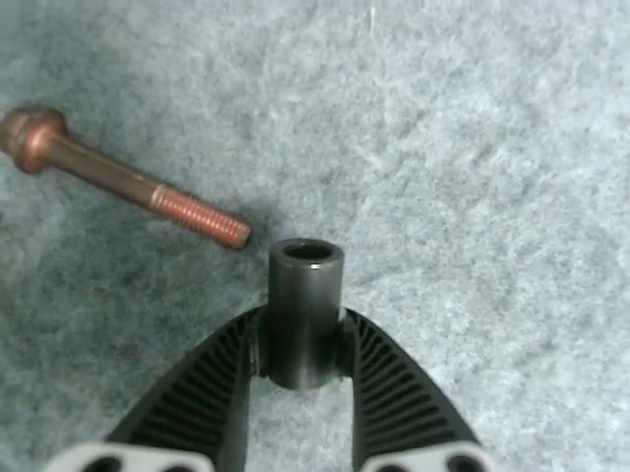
> From the camera, how far is the black sleeve @ (x=305, y=285)? Roughly is fine.
The camera sees the black sleeve @ (x=305, y=285) at a depth of 10 cm.
> Report the depth value at the loose bolt @ (x=124, y=176). Roughly is fine.
The image puts the loose bolt @ (x=124, y=176) at a depth of 13 cm.
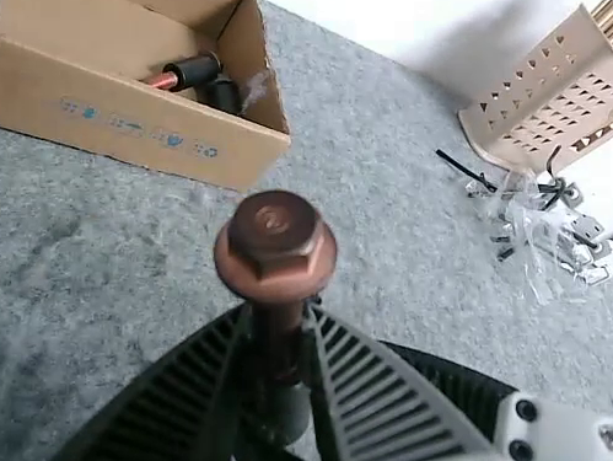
> From the camera, how far is the spot at pixel (x=597, y=225)? Roughly is fine.
The camera sees the spot at pixel (x=597, y=225) at a depth of 58 cm.
> Report the depth value at the spot at pixel (x=42, y=64). Roughly is fine.
The image puts the spot at pixel (x=42, y=64) at a depth of 24 cm.
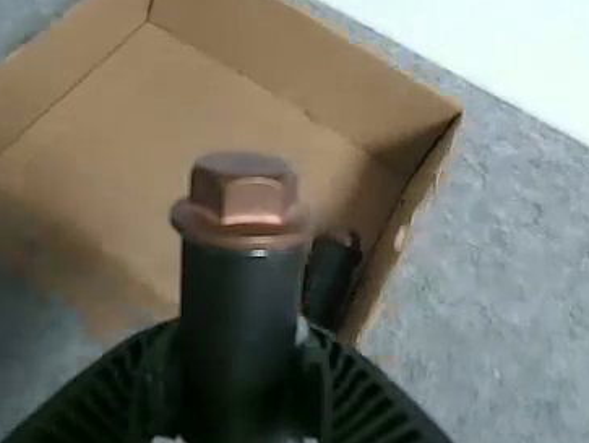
> From the camera, how far is the black sleeve @ (x=231, y=312)? Roughly is fine.
The camera sees the black sleeve @ (x=231, y=312) at a depth of 11 cm.
> Report the depth value at the box @ (x=62, y=68). Roughly is fine.
The image puts the box @ (x=62, y=68) at a depth of 29 cm.
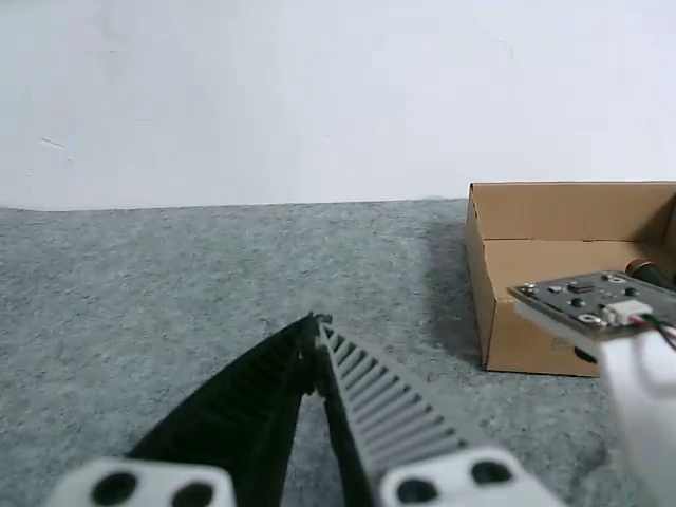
> From the camera, how far is the cardboard box @ (x=512, y=343)? Roughly is fine.
The camera sees the cardboard box @ (x=512, y=343) at a depth of 26 cm.
> Report the depth value at the spot at pixel (x=3, y=229). Roughly is fine.
The image puts the spot at pixel (x=3, y=229) at a depth of 47 cm.
